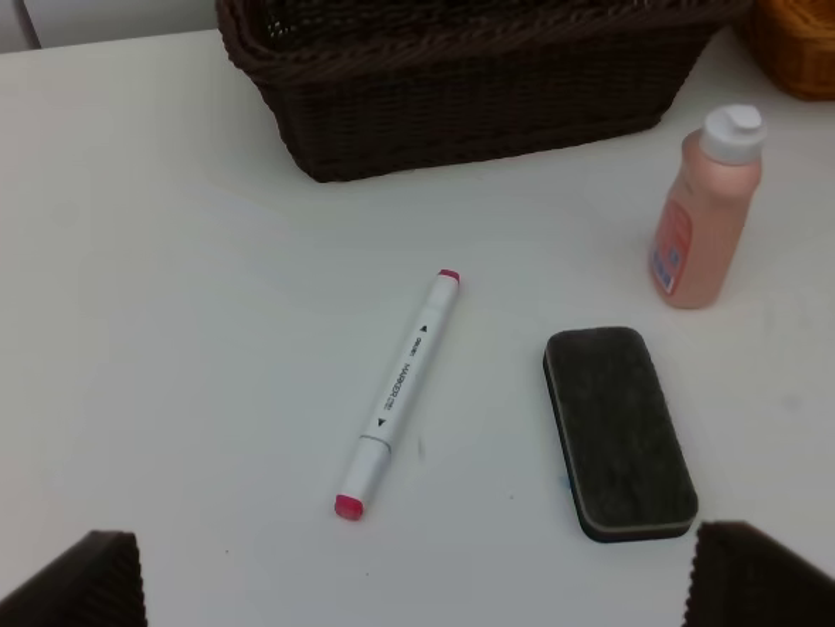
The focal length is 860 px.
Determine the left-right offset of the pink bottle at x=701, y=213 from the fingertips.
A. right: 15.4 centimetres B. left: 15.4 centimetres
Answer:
A
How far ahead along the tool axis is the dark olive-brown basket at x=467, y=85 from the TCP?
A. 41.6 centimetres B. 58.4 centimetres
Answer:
A
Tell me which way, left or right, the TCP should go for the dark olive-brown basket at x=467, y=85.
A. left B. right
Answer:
B
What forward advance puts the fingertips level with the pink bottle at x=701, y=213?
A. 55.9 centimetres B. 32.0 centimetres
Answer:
B
